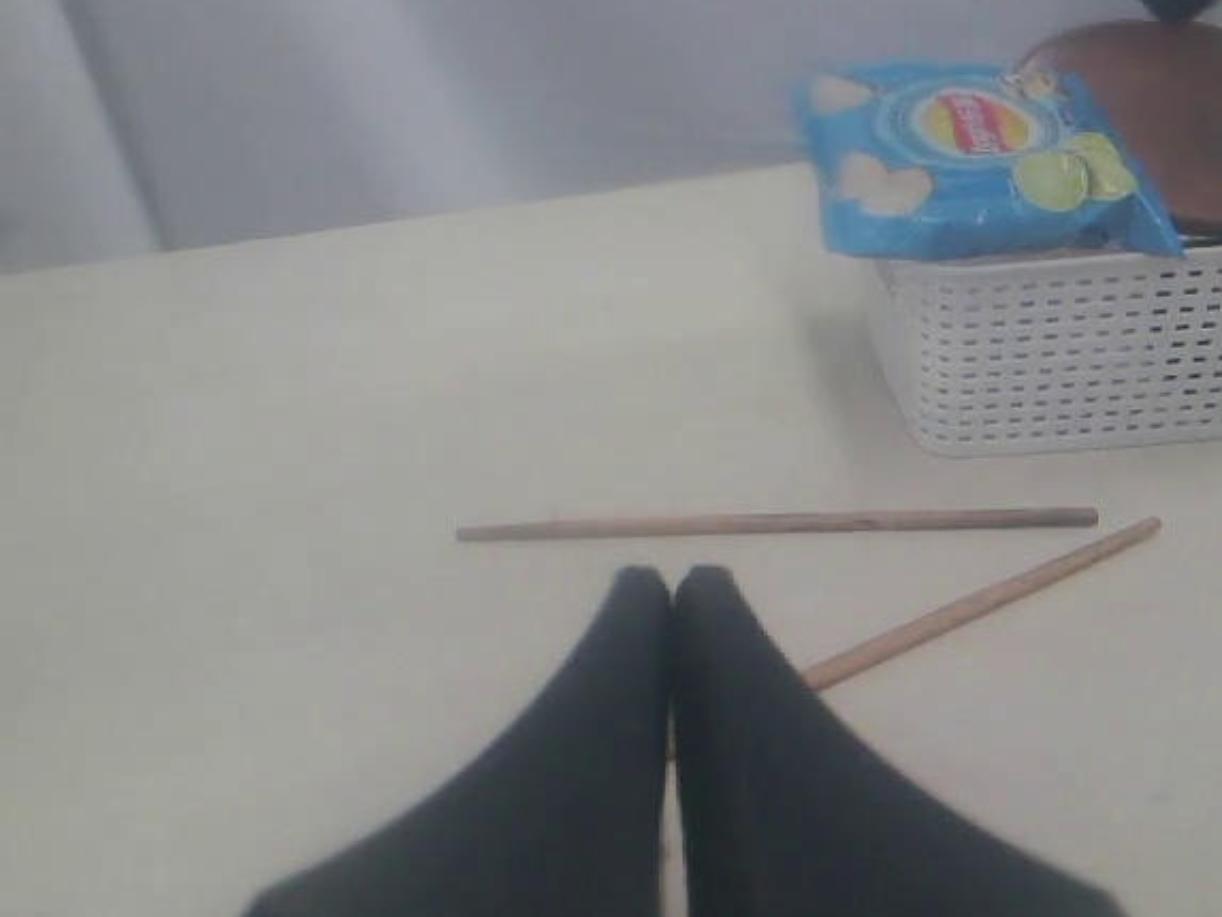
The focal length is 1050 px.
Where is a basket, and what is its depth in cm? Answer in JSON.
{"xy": [1110, 346], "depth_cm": 39.8}
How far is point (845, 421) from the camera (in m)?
0.456
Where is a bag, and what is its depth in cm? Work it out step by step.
Location: (971, 156)
Endpoints: (812, 164), (1128, 156)
Size in the image = √((1128 − 812)² + (164 − 156)²) = 316 px
Real size ≈ 11.5 cm
Distance = focal length × real size / size in the image = 1050 × 11.5 / 316 = 38.2 cm
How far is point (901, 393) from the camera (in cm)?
45.1
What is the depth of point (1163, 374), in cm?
40.7
